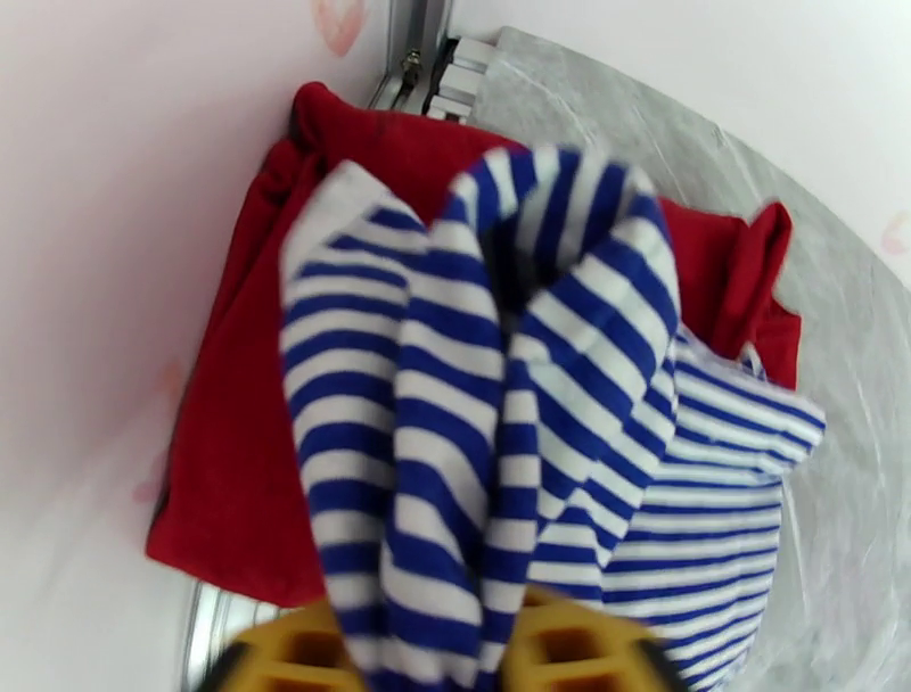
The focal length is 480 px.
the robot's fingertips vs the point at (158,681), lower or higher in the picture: Higher.
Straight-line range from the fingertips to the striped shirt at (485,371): 5.4 cm.
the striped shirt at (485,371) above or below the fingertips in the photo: Above.
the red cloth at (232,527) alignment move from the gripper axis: Left by 8.4 cm / down by 4.9 cm.
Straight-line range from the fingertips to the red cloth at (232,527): 11.3 cm.
